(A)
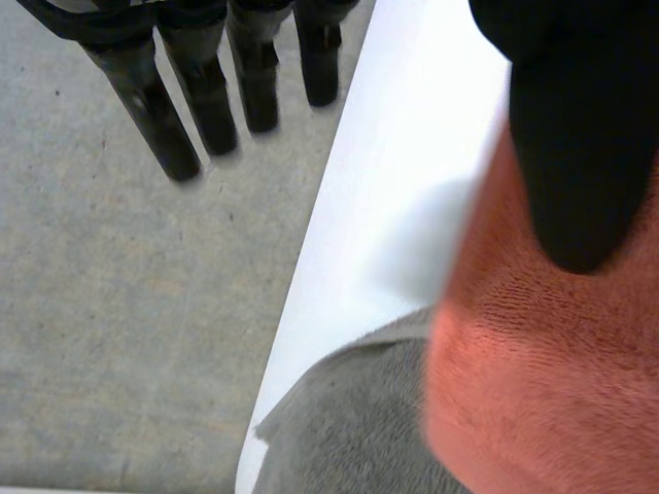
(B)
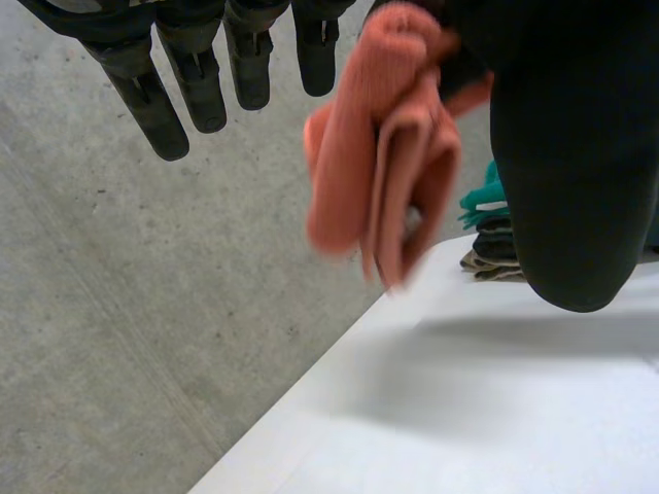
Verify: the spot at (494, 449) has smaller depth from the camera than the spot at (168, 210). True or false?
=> True.
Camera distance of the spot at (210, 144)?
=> 27.1 inches.
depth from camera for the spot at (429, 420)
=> 17.1 inches.
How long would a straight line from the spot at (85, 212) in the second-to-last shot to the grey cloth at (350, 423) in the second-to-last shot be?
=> 15.7 inches.
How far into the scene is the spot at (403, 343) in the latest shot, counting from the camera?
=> 24.3 inches.
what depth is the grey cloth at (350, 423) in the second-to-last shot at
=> 8.4 inches.
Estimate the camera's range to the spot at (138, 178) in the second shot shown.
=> 23.9 inches.
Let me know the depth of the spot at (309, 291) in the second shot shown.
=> 29.8 inches.
